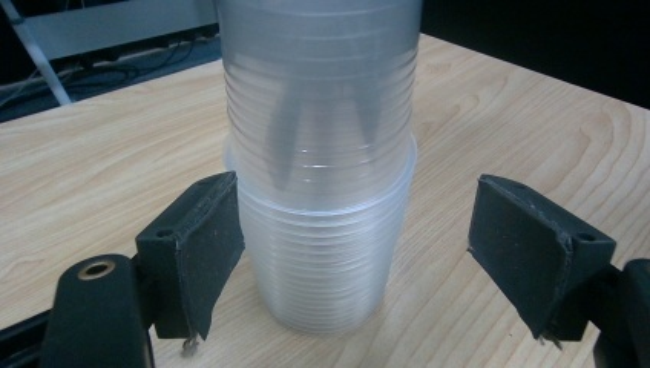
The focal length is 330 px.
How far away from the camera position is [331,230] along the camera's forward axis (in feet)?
0.354

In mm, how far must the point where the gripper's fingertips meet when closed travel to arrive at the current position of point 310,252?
24

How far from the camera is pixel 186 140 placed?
0.283 m

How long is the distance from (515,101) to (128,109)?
1.257ft

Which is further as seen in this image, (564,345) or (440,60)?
(440,60)

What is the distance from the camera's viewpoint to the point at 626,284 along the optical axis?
2.43 inches

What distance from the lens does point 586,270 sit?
2.64 inches

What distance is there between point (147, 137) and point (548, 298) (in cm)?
30.0

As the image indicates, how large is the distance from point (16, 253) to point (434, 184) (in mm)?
272

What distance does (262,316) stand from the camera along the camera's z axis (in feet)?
0.559

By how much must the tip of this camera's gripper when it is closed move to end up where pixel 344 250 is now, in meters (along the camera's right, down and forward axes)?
(-0.003, 0.017, 0.004)

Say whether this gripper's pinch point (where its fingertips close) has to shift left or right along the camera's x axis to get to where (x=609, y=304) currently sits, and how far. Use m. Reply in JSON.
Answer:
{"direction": "right", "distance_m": 0.045}

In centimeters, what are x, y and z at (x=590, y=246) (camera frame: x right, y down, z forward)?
(5.3, 1.2, 6.5)

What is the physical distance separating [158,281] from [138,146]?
0.816ft

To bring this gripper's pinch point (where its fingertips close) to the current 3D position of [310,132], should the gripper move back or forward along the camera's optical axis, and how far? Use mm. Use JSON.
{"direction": "back", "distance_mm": 21}

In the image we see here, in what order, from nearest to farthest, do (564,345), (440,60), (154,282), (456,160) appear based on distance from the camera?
(154,282) → (564,345) → (456,160) → (440,60)

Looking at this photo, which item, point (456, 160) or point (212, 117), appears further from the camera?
point (212, 117)

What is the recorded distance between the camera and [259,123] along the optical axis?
94mm

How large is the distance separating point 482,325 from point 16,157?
0.353 meters

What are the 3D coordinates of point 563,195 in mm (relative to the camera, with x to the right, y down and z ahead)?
(171, 8, 235)

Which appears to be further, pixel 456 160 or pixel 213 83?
pixel 213 83

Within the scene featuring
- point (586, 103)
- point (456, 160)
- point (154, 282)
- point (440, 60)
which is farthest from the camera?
point (440, 60)

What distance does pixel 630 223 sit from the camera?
21.7cm

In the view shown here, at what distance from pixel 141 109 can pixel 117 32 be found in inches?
52.18

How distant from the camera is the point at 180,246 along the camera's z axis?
6.4 centimetres

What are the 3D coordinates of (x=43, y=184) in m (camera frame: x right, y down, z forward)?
(-0.206, 0.001, 0.242)

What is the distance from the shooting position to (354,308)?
15.1 centimetres
